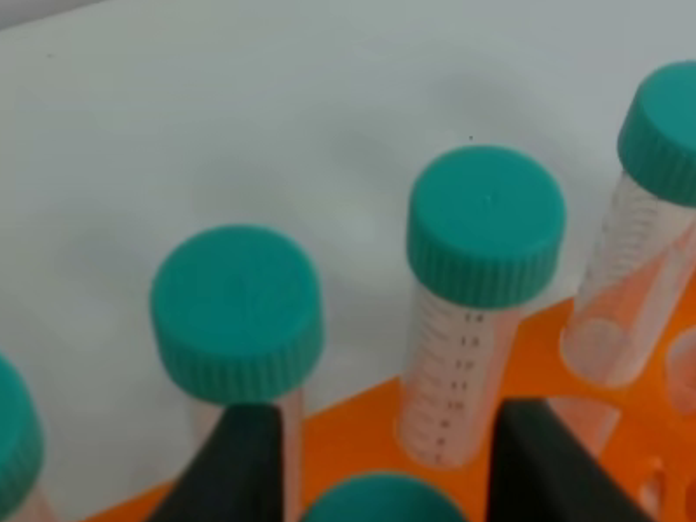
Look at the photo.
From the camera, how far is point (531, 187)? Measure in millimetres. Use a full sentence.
The distance between the lens and point (531, 187) is 145mm.
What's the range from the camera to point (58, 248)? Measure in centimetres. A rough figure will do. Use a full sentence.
The estimated depth of point (58, 248) from the camera is 29cm.
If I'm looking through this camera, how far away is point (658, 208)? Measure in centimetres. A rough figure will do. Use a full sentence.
From the lens, point (658, 208) is about 16cm away.
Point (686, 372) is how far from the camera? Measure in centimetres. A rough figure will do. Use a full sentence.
From the lens, point (686, 372) is about 23cm away.
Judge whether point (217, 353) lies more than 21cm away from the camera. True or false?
False
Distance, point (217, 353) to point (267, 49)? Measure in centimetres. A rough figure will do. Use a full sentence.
A straight line from point (217, 353) to point (267, 49) would be 24cm long.
